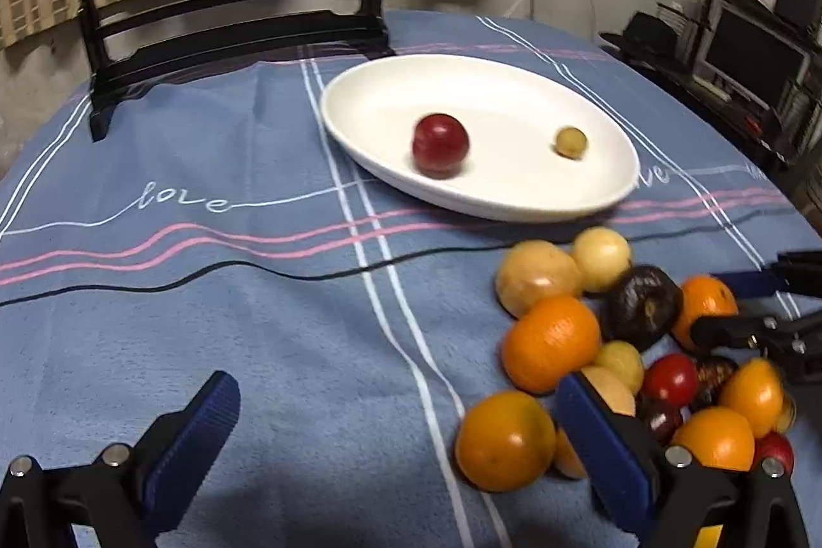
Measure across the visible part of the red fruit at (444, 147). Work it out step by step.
Physical size ≈ 3.7 cm
Opposite edges: (412, 139), (467, 153)
Apparent size = √((467 − 412)² + (153 − 139)²) = 57 px
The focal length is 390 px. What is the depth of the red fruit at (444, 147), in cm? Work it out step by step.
Distance = focal length × physical size ÷ apparent size = 390 × 3.7 ÷ 57 = 25.3 cm
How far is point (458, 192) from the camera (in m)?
0.202
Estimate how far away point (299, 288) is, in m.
0.192
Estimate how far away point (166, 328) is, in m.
0.170
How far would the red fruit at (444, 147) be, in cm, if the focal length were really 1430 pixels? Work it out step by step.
Distance = focal length × physical size ÷ apparent size = 1430 × 3.7 ÷ 57 = 92.8 cm
